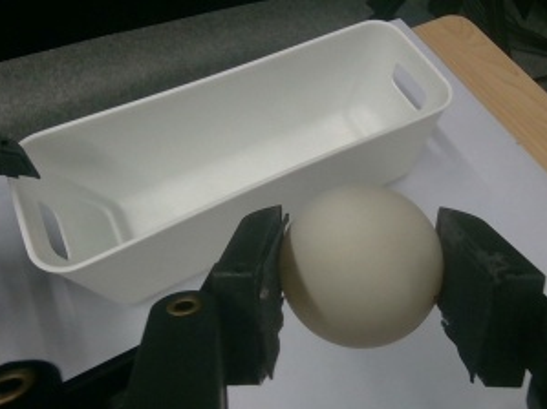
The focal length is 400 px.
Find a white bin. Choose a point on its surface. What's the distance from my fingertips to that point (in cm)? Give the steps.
Where the fingertips would meet: at (351, 241), depth ~ 11.2 cm
White bin: at (310, 121), depth ~ 36.3 cm
Forward = object depth - fingertip depth = 36.3 - 11.2 = 25.1 cm
Right of the fingertips ~ -1.7 cm
Down from the fingertips ~ -9.5 cm
Distance = sqrt(forward**2 + right**2 + down**2) = sqrt(25.1**2 + (-1.7)**2 + (-9.5)**2) = 26.9 cm
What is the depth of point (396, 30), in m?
0.300
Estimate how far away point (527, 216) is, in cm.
34.4
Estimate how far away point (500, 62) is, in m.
0.461
